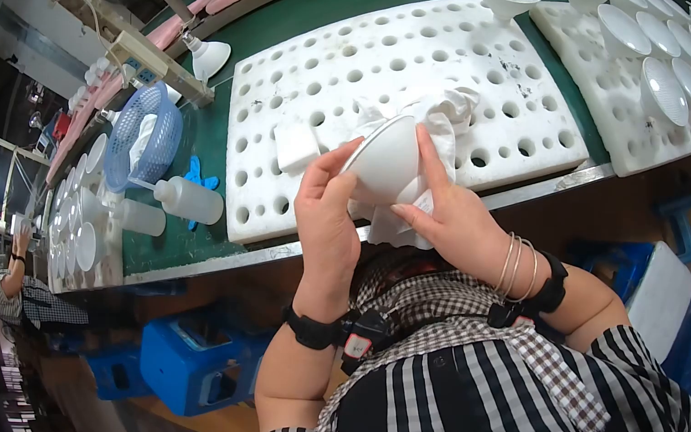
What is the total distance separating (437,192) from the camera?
0.257m

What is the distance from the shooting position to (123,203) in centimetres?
42.6

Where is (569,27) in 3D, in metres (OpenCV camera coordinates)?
(0.405, -0.346, 0.296)

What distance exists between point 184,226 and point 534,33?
0.779m

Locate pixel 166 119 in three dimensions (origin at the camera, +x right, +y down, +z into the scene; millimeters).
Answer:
(-384, -197, 479)

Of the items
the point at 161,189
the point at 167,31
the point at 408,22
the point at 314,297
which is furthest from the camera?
the point at 167,31

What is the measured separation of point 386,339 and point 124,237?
27.04 inches

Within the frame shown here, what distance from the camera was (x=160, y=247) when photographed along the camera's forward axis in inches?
20.01

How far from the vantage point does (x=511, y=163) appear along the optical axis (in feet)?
1.014

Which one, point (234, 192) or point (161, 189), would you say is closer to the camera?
point (161, 189)

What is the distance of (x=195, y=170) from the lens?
502 millimetres

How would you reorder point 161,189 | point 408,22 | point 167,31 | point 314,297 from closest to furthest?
1. point 314,297
2. point 161,189
3. point 408,22
4. point 167,31

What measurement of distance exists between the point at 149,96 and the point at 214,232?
17.64 inches

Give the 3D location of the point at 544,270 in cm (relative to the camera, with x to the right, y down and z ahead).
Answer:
(19.9, 5.7, 22.6)

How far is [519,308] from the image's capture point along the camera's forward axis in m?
0.250

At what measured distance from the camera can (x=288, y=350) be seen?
27.4cm

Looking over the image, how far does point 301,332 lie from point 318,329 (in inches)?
0.74

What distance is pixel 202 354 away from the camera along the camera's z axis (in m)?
0.745

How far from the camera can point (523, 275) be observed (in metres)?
0.224

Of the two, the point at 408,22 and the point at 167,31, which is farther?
the point at 167,31

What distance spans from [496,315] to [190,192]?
0.449m

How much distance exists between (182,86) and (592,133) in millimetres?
765
